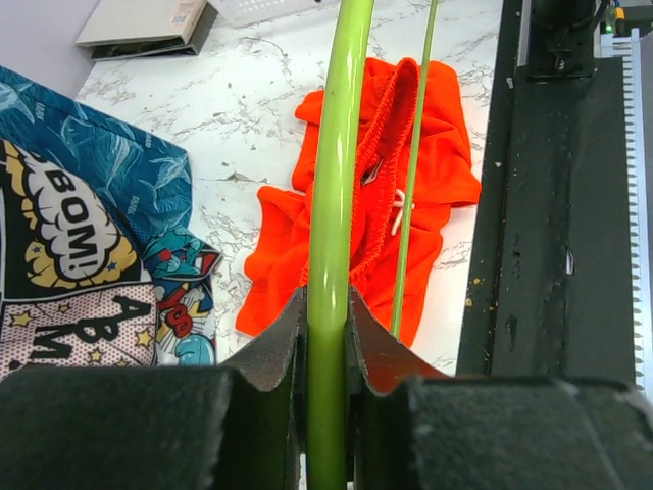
Between pixel (138, 191) and pixel (89, 65), the one lying at greater depth is pixel (89, 65).
Measured from the camera, the closer of pixel (234, 196) and pixel (322, 31) is pixel (234, 196).
The 3D distance between pixel (234, 196) and pixel (544, 46) comes to 0.428 m.
Looking through the camera, pixel (587, 28) is about 0.472 m away.
Pixel (587, 28) and pixel (322, 31) are 0.354 m apart.
